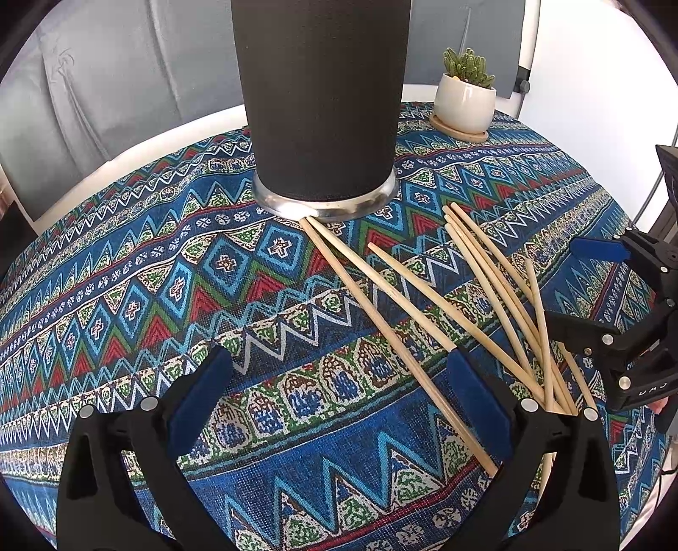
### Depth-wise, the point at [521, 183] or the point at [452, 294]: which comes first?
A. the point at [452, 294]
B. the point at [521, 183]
A. the point at [452, 294]

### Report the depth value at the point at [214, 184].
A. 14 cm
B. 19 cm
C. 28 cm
B. 19 cm

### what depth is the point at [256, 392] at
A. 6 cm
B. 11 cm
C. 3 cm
B. 11 cm

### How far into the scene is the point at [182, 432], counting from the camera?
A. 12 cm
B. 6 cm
B. 6 cm

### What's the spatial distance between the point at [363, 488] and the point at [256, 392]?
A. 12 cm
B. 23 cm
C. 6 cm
C. 6 cm

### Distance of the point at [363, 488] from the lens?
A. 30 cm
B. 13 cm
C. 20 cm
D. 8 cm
D. 8 cm

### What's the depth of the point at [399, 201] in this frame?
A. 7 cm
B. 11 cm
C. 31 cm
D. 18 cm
D. 18 cm

